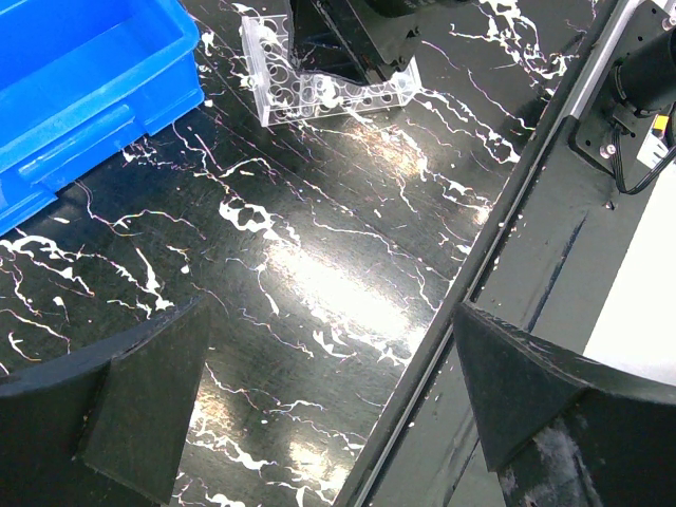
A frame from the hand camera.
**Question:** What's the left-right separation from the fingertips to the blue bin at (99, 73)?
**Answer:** Left 0.184 m

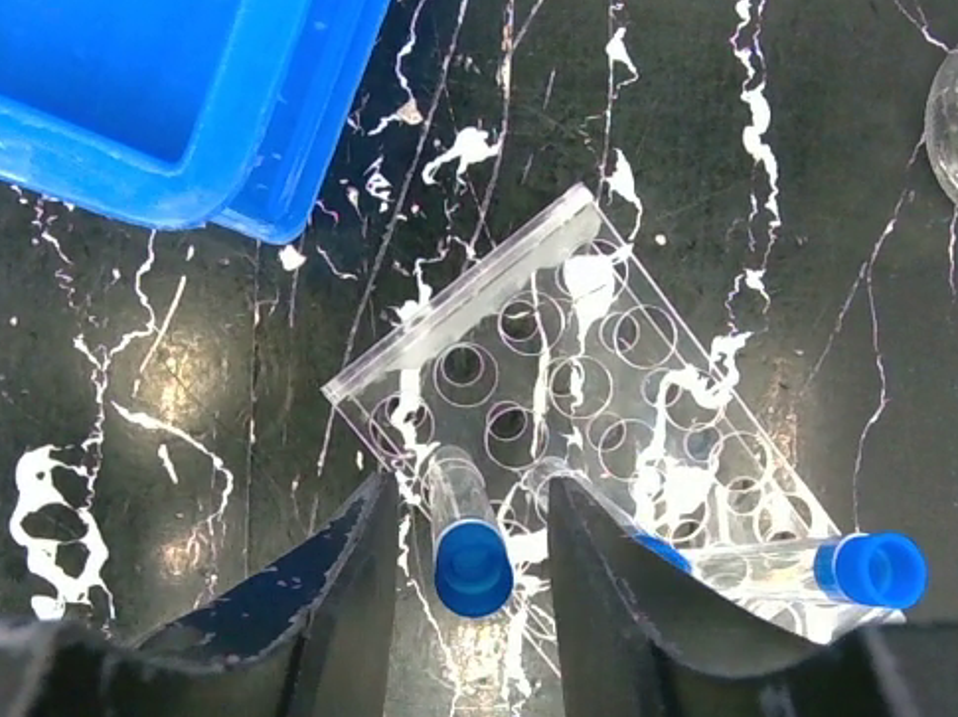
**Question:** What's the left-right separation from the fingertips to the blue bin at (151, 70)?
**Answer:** Left 0.082 m

